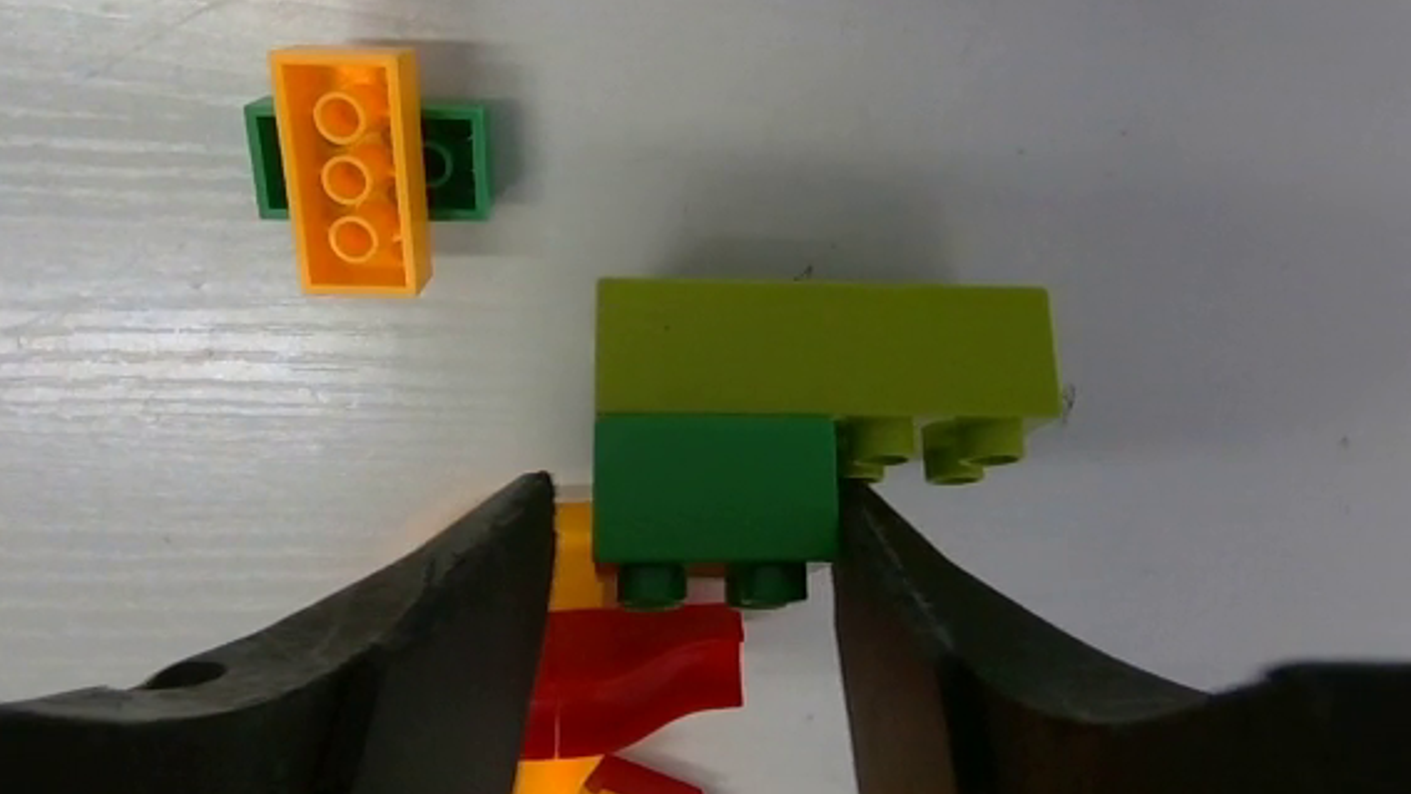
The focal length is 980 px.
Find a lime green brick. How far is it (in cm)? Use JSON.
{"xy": [685, 344], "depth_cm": 13.2}
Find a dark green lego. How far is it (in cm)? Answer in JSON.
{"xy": [459, 170], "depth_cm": 14.1}
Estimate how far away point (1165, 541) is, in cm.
18.6
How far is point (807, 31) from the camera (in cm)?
14.2
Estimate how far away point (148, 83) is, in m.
0.136
